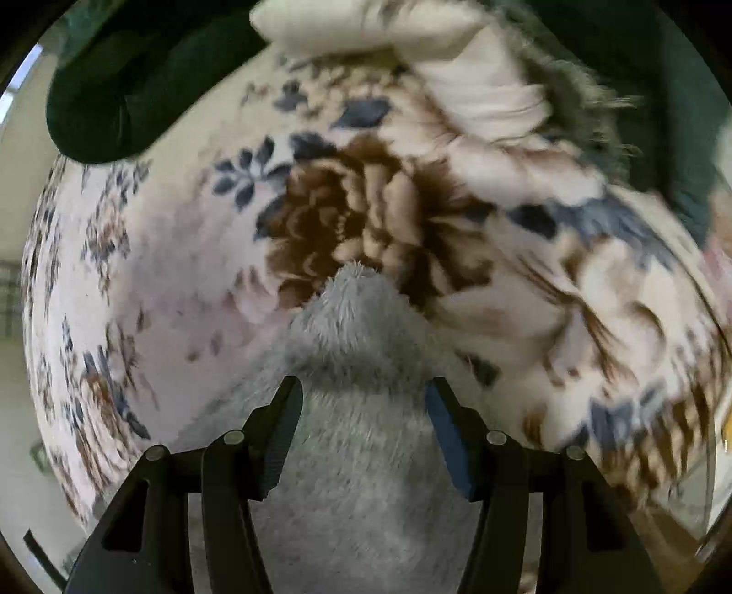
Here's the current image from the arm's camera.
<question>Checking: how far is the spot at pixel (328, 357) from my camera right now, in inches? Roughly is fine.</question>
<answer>approximately 5 in</answer>
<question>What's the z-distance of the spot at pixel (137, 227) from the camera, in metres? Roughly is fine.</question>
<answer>approximately 0.18 m</answer>
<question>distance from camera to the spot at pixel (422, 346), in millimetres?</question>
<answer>approximately 115 mm</answer>
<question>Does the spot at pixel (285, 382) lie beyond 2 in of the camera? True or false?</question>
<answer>true</answer>
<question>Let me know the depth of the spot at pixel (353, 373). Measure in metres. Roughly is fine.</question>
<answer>approximately 0.12 m</answer>
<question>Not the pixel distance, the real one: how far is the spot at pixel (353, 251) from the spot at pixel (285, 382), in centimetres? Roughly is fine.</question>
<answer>approximately 7 cm</answer>
